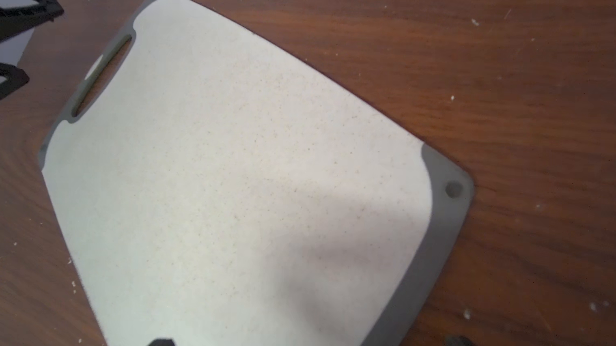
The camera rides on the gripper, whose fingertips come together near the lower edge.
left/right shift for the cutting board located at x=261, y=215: Left: 1.0 in.
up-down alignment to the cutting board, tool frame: Up: 0.1 in.
